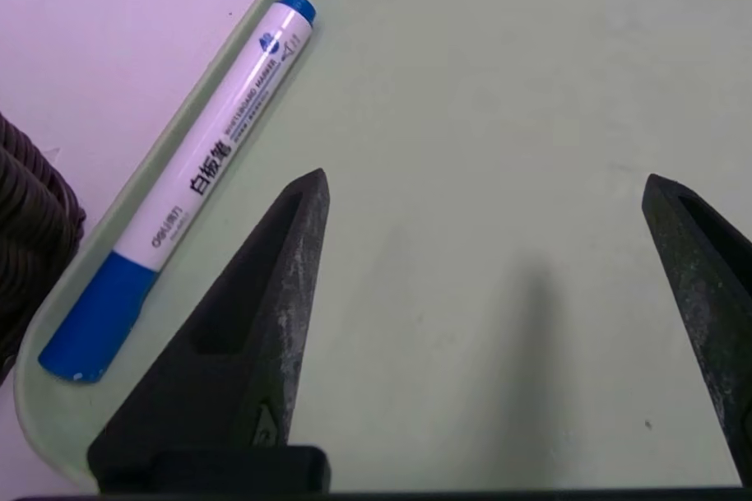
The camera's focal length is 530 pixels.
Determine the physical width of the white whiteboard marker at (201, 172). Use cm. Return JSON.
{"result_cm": 1.6}

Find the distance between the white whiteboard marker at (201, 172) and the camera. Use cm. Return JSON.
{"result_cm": 17.7}

